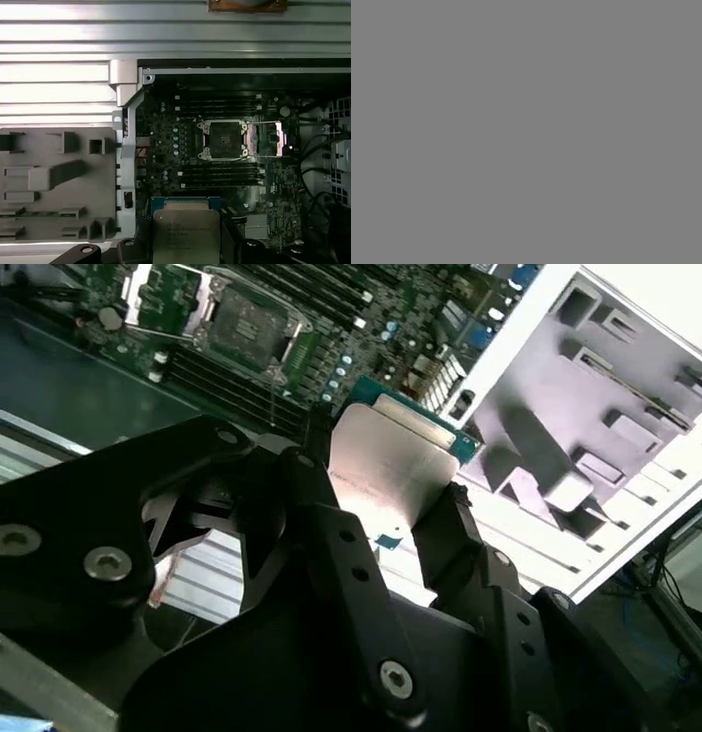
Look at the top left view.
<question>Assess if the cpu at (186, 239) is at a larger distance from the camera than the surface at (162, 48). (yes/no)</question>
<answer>No</answer>
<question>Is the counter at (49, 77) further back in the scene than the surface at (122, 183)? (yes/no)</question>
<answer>Yes</answer>
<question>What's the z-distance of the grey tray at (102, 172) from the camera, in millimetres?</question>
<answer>437</answer>
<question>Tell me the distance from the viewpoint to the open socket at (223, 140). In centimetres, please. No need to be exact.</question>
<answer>43</answer>
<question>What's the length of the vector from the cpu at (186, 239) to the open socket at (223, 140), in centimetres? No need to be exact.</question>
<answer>30</answer>
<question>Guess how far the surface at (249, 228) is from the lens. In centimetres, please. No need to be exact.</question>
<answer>43</answer>
